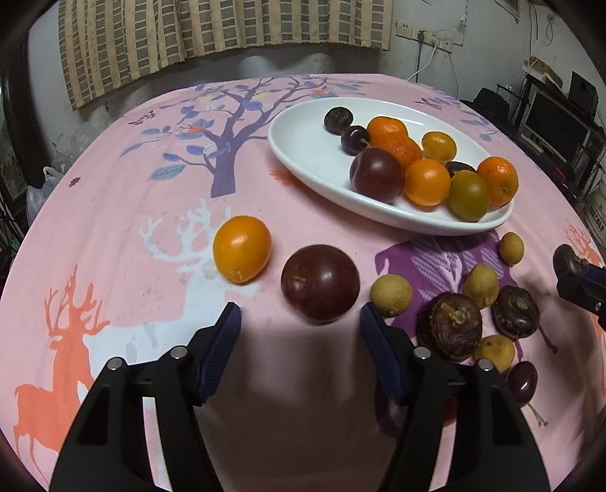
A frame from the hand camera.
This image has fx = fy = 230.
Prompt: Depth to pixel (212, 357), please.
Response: The depth is 7.9 cm.

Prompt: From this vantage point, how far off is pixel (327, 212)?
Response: Pixel (327, 212) sits about 16.8 cm away.

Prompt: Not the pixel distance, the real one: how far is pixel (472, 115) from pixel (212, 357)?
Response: approx 62.1 cm

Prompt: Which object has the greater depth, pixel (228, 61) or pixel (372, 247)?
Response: It would be pixel (228, 61).

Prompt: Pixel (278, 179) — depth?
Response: It's 19.3 cm away.

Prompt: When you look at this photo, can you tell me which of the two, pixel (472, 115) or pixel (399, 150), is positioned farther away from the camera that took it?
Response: The more distant is pixel (472, 115).

